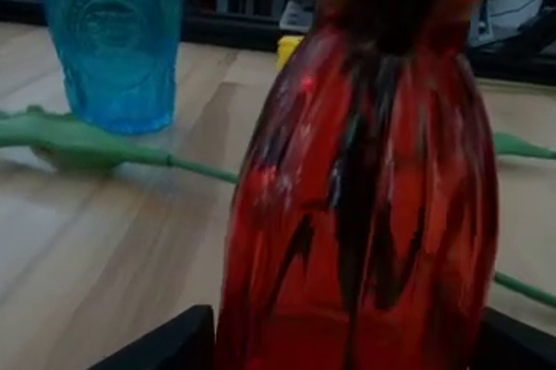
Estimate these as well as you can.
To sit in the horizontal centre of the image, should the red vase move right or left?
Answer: left
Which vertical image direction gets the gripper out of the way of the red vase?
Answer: down
